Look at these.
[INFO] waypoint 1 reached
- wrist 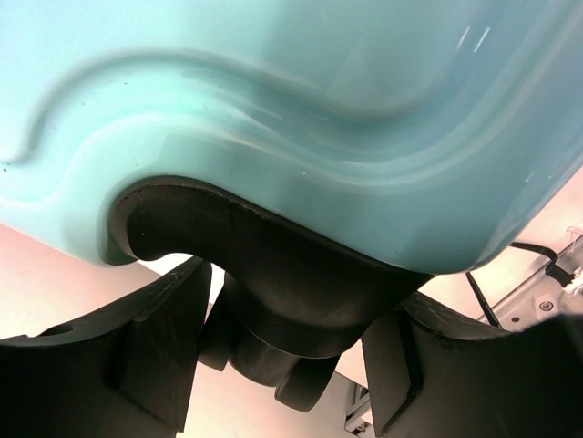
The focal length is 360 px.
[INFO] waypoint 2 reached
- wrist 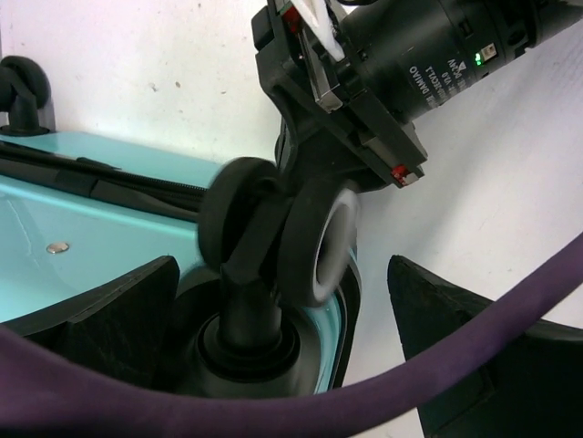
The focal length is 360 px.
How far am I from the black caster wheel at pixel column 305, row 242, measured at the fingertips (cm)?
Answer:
The gap is 3.8 cm.
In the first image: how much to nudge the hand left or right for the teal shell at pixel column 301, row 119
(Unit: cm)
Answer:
I'd say 0.7 cm to the right.
